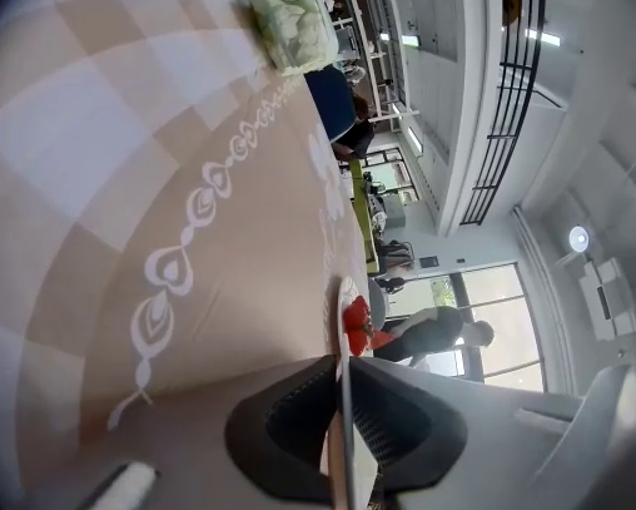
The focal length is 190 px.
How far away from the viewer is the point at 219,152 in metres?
0.089

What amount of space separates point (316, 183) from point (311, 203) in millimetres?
45

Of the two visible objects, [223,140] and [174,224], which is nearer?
[174,224]

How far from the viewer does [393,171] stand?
15.985 ft

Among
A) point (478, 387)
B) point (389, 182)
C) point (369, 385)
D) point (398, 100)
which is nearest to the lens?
point (478, 387)

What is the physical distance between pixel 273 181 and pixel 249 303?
0.300ft

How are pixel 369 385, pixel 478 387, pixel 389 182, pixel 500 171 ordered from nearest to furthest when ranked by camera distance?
pixel 478 387, pixel 369 385, pixel 500 171, pixel 389 182

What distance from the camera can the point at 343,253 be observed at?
1.045 ft

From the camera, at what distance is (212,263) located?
0.079 m

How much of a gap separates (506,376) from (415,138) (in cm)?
599.3

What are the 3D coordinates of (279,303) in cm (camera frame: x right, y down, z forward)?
(-2.5, 3.2, 12.2)

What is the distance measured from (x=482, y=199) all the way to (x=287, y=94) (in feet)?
16.238

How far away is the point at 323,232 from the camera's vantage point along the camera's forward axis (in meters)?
0.233

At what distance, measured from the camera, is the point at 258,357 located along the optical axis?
9.2cm

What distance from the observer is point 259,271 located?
0.109 m

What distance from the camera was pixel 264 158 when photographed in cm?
13.1

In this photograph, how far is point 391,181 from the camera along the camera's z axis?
15.755ft

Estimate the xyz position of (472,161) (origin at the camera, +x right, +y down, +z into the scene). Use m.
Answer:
(2.559, -1.657, 2.419)

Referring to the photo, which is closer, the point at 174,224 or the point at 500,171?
the point at 174,224

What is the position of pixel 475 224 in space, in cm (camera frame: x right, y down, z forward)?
(399.3, -83.6, 387.8)

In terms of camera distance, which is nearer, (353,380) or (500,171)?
(353,380)

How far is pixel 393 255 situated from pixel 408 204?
1.689 meters

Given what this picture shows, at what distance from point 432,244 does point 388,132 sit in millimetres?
3687
